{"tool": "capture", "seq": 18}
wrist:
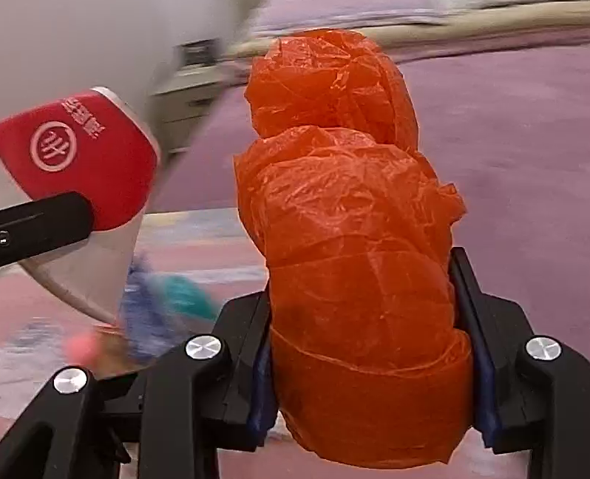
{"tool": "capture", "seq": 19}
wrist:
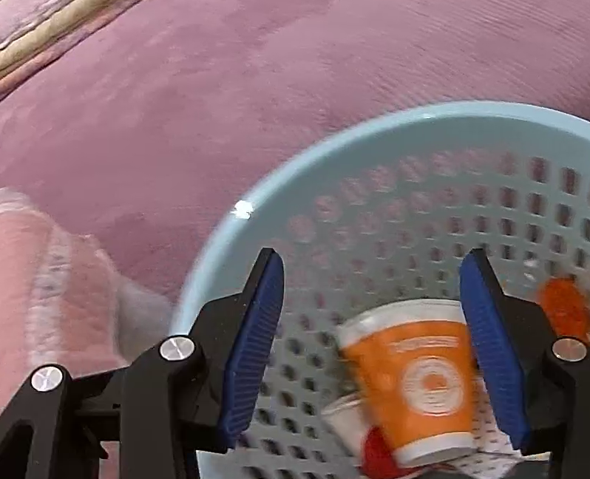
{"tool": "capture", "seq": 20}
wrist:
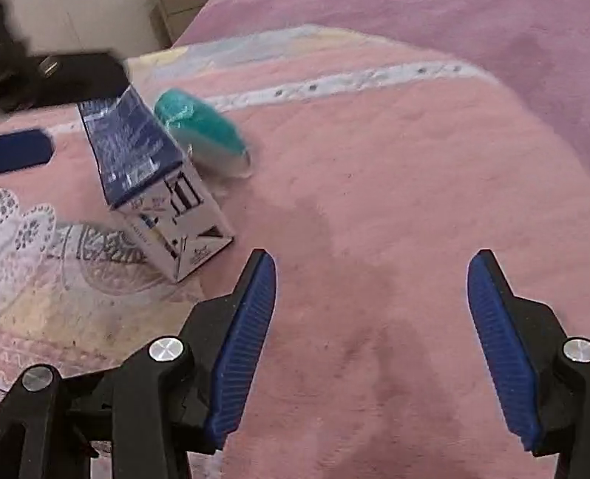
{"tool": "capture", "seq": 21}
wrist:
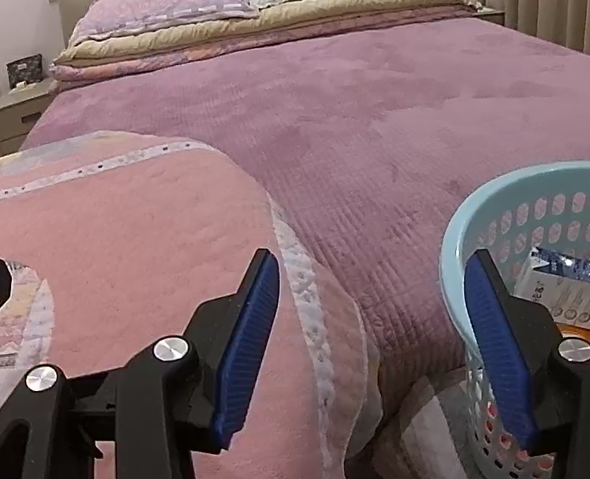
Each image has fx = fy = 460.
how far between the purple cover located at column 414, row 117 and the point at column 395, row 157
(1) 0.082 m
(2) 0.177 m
(2) 0.177 m

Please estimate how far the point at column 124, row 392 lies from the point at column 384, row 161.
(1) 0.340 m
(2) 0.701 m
(2) 0.701 m

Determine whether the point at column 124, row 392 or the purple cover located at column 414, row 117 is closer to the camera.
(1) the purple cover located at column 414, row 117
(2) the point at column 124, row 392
(2) the point at column 124, row 392

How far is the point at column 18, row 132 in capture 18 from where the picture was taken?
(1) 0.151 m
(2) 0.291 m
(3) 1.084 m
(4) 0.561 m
(1) 0.151 m

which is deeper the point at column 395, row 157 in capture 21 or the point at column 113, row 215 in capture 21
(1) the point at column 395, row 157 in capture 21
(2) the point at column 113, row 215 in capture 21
(1) the point at column 395, row 157 in capture 21

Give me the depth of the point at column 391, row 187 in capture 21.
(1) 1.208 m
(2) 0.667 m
(2) 0.667 m

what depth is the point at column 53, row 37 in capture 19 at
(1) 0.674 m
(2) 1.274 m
(2) 1.274 m

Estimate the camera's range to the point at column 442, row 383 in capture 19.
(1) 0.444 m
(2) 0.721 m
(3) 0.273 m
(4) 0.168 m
(3) 0.273 m

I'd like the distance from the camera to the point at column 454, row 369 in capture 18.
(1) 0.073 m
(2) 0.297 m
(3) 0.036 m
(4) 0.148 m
(1) 0.073 m

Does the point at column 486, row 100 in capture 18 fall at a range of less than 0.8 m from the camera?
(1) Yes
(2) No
(2) No

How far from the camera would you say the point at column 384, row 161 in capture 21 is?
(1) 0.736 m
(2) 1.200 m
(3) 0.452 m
(1) 0.736 m

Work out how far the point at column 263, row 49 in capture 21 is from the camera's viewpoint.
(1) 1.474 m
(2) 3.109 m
(1) 1.474 m

